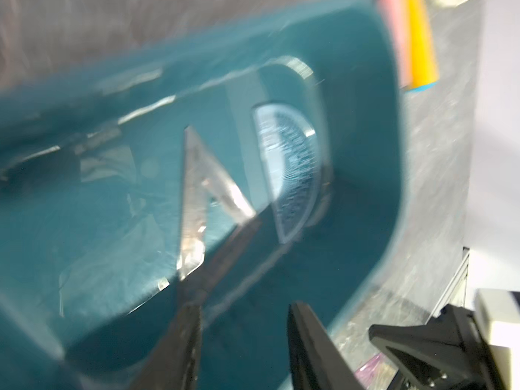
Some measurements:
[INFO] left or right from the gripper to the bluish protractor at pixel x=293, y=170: Right
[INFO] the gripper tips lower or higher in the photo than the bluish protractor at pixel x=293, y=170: Lower
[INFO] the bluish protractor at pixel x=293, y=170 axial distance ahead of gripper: 0.116 meters
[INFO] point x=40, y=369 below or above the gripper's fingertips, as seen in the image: Below
